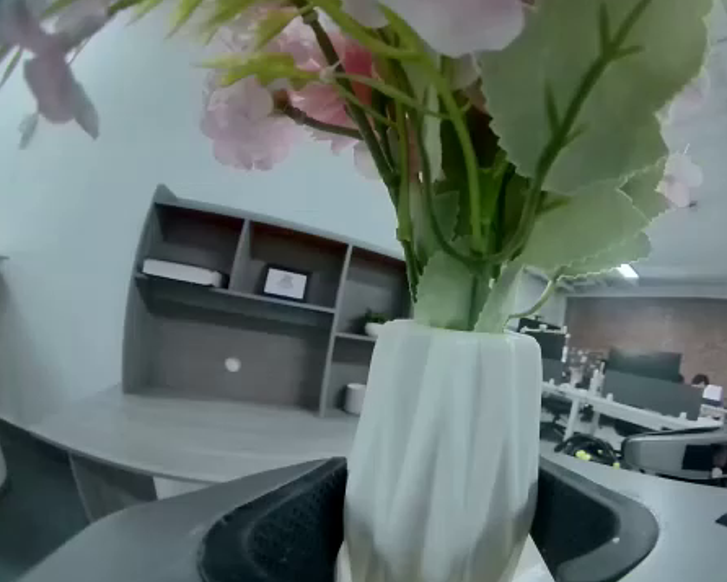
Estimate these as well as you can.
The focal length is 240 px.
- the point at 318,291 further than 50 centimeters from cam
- Yep
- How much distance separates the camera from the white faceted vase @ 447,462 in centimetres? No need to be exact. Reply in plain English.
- Somewhere near 6 centimeters.
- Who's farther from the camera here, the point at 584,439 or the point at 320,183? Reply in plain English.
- The point at 584,439 is deeper.
